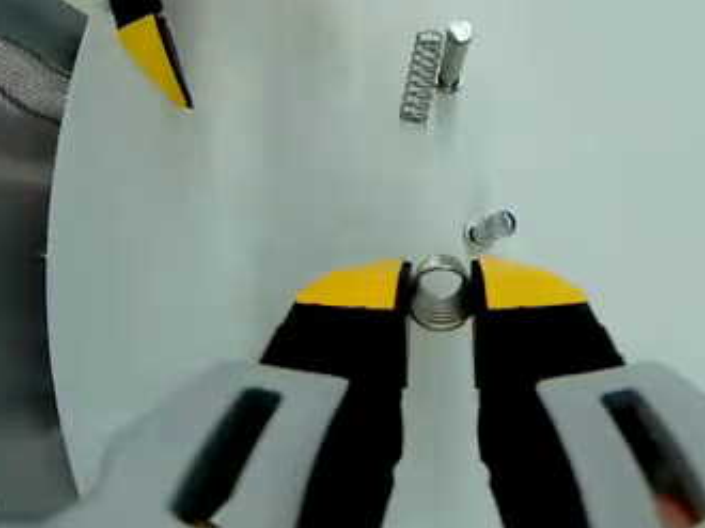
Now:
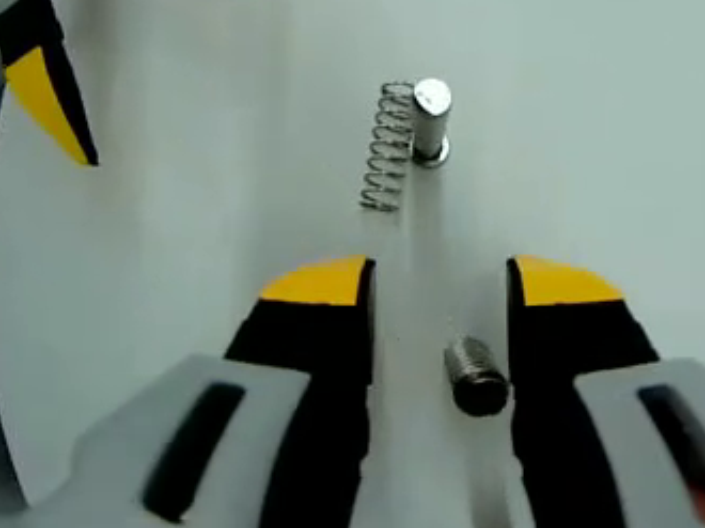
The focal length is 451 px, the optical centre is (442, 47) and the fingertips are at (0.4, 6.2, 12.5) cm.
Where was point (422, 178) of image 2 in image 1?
[443, 100]
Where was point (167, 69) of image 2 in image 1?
[245, 32]
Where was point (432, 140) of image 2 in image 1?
[452, 70]
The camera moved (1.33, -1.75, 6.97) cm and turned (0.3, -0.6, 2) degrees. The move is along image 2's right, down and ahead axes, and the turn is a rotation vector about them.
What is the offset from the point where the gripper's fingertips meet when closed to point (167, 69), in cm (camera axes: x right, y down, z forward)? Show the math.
Same point in image 1: (245, 32)
Lens distortion: too large to triangulate
Estimated depth ≈ 18.9 cm
Right of the camera ≈ -13.3 cm
Down from the camera ≈ 1.1 cm
From the fingertips = (right, down, depth) - fingertips = (-13.3, 1.1, 18.9) - (0.4, 6.2, 12.5) = (-13.7, -5.1, 6.4) cm
Between the fingers? no
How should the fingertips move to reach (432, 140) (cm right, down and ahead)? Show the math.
Same point in image 1: (452, 70)
Lens distortion: small
Without the rotation = (452, 70) rotated by (-0.3, 0.6, -2) degrees = (458, 72)
Disparity in y = 72 - 140 = -68 px
Pixels from centre = 72 - 47 = 25 px
Depth = (focal length * move down - pixels from centre * move ahead) / disparity = (451 * (-1.75) - 25 * 6.97) / (-68) = (-789.25 - 174.25) / (-68) = -963.5 / (-68) = 14.2 cm
Right of the camera = (x - centre x) * depth / focal length = (432 - 442) * 14.2 / 451 = -0.3 cm
Down from the camera = (y - centre y) * depth / focal length = (140 - 47) * 14.2 / 451 = 2.9 cm
From the fingertips = (right, down, depth) - fingertips = (-0.3, 2.9, 14.2) - (0.4, 6.2, 12.5) = (-0.7, -3.3, 1.7) cm
Between the fingers? no
